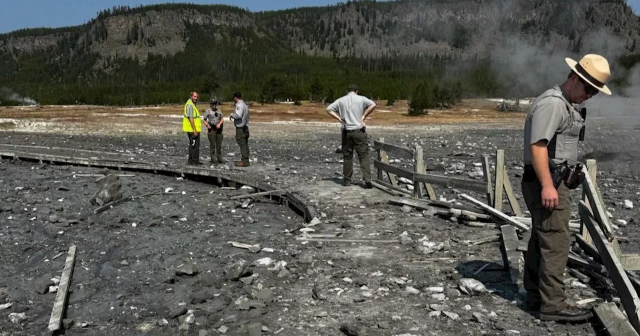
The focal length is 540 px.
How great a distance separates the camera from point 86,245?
27.8 feet

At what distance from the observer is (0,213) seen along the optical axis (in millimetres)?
10844

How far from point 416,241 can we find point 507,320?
8.84ft

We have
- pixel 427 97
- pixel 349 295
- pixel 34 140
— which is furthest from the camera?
pixel 427 97

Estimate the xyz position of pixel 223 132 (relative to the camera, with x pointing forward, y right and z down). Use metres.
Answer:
(32.38, -5.79, -2.12)

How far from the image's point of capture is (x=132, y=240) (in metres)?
8.75

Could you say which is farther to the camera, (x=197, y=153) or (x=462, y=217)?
(x=197, y=153)

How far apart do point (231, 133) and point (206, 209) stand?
69.8 feet

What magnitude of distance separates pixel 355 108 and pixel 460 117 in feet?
170

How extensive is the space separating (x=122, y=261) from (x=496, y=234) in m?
5.22

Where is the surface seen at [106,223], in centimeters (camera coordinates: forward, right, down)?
(990, -393, 103)

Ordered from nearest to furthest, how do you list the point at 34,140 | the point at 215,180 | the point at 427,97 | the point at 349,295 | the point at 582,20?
1. the point at 349,295
2. the point at 215,180
3. the point at 582,20
4. the point at 34,140
5. the point at 427,97

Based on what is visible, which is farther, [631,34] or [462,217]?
[631,34]

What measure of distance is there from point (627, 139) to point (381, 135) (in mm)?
12827

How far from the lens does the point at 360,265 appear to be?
6.49m

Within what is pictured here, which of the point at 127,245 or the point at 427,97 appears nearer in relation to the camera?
the point at 127,245

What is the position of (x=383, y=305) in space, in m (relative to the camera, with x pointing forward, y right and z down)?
(5.27, 0.62, 1.34)

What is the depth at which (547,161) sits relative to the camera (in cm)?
442

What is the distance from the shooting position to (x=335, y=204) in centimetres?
1016

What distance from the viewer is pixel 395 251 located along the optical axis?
7047mm

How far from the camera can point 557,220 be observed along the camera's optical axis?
4516mm

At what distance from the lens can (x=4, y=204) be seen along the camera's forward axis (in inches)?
458

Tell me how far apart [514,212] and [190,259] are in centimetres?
507
